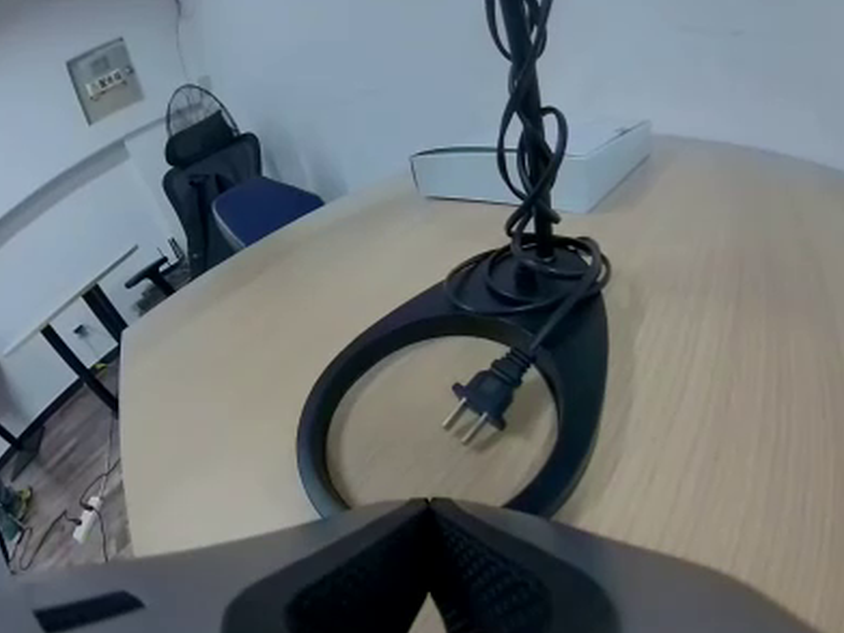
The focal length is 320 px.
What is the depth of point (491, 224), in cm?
32.5
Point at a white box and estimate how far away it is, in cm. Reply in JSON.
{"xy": [603, 153], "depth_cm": 28.9}
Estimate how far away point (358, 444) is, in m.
0.160
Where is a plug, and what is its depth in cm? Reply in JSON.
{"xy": [489, 390], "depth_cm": 14.1}
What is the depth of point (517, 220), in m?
0.182
